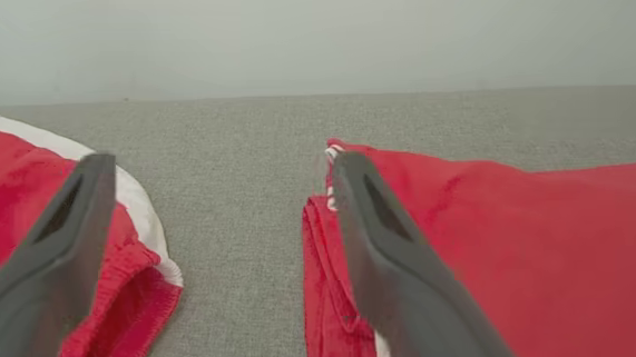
**How much distance separates the camera from the spot at pixel column 596, row 50?**
~59.4 centimeters.

**What's the distance between the spot at pixel column 154, row 246 and the spot at pixel column 617, row 181?**
~24.5 centimeters.

**Which sits in front relative to the camera, the spot at pixel column 417, row 33 or the spot at pixel column 154, row 246?**
The spot at pixel column 154, row 246.

**Estimate how far from the lens the spot at pixel column 583, row 178 is.**
~30.8 centimeters.

**Quick check: how far is the spot at pixel column 596, row 50 from the spot at pixel column 576, row 354?**
~45.3 centimeters.

